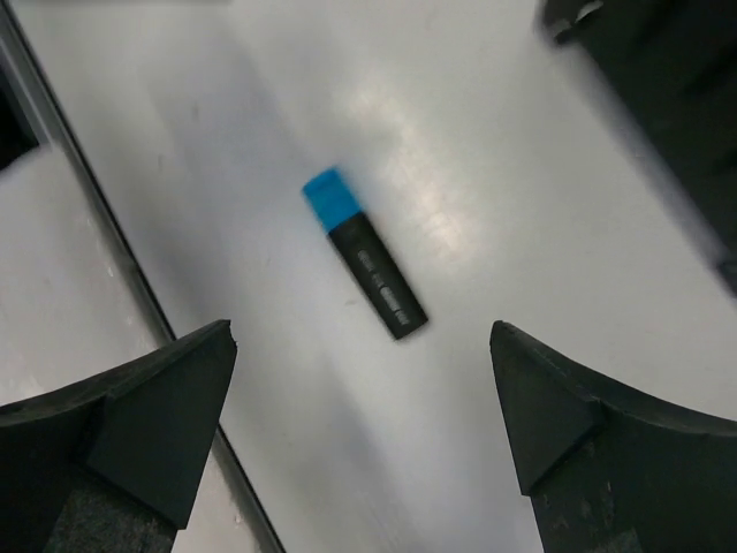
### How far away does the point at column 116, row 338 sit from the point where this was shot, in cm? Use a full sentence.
The depth at the point at column 116, row 338 is 29.0 centimetres.

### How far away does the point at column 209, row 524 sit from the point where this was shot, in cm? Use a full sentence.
The distance from the camera to the point at column 209, row 524 is 26.9 centimetres.

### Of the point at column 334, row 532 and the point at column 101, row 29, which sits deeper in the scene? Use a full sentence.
Between the point at column 101, row 29 and the point at column 334, row 532, the one that lies farther from the camera is the point at column 101, row 29.

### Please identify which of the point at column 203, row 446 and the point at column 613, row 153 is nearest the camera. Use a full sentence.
Between the point at column 203, row 446 and the point at column 613, row 153, the lens is nearest to the point at column 203, row 446.

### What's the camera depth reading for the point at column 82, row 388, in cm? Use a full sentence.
In this image, the depth of the point at column 82, row 388 is roughly 8.8 centimetres.

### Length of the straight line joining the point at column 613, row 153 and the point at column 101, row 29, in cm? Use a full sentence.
As the crow flies, the point at column 613, row 153 to the point at column 101, row 29 is 35.1 centimetres.

